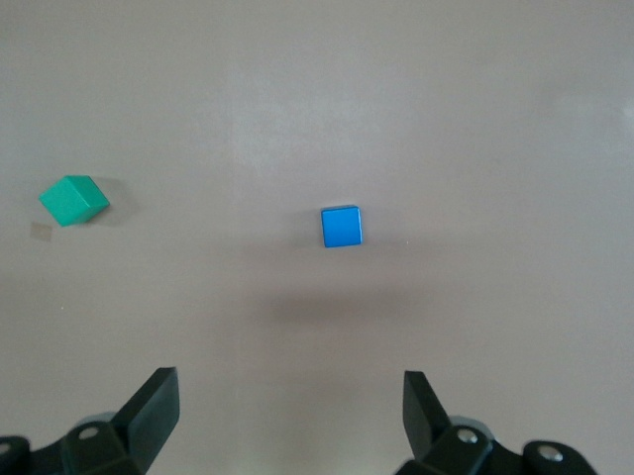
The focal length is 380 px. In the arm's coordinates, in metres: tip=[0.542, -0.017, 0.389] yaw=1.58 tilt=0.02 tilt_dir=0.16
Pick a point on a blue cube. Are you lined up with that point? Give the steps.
Blue cube: at (340, 222)
Going straight down, the gripper lands at: (308, 243)
Error right in the image ≈ 0.043 m
Error up in the image ≈ 0.035 m
Image right, in the arm's axes = (cos(yaw), sin(yaw)) = (cos(1.58), sin(1.58)) = (-0.009, 1.000)
Image up, in the arm's axes = (-sin(yaw), cos(yaw)) = (-1.000, -0.009)
Move = error right × image right + error up × image up = 0.043 × (-0.009, 1.000) + 0.035 × (-1.000, -0.009) = (-0.035, 0.043) m
Goal = tip + move = (0.542, -0.017) + (-0.035, 0.043) = (0.507, 0.026) m
Distance to move = √((-0.035)² + 0.043²) = 0.055 m
Lined up (within 0.02 m)? 0.055 ≥ 0.02, so no
